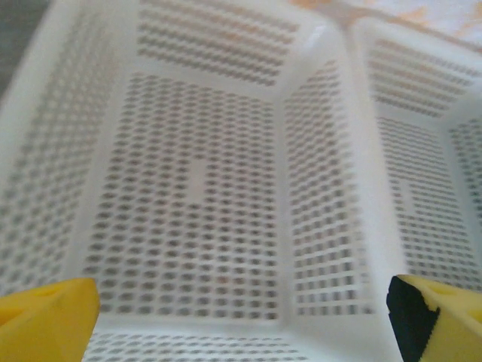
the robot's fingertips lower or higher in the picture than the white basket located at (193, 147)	lower
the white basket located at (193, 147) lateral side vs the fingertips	left
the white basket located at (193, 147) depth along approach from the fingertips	9 in
